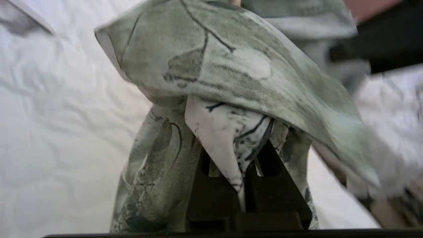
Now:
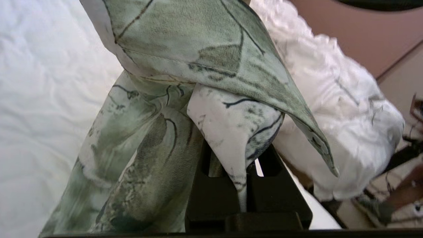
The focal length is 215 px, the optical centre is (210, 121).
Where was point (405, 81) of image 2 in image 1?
out of view
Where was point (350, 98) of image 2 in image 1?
[393, 90]
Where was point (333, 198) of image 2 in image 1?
[367, 194]
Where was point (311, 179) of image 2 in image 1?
[345, 176]
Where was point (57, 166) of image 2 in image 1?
[114, 157]
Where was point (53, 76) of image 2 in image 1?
[103, 72]
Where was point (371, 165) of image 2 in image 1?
[415, 162]
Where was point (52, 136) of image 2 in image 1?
[107, 129]
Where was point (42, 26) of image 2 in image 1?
[91, 24]
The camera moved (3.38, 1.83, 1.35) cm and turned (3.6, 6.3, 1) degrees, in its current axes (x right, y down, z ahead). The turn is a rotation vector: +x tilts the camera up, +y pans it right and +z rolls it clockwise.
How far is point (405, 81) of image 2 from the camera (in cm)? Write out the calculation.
Same point in image 1: out of view, so can't triangulate
Estimated depth ≈ 202.0 cm
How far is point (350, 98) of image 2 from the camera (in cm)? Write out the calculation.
Same point in image 1: (393, 90)
Lens distortion: small
With the camera's turn undone = (393, 90) rotated by (-3.6, -6.3, -1) degrees = (354, 103)
Parallax in y = 103 - 98 = 5 px, too small to triangulate
Estimated depth ≈ 96.9 cm
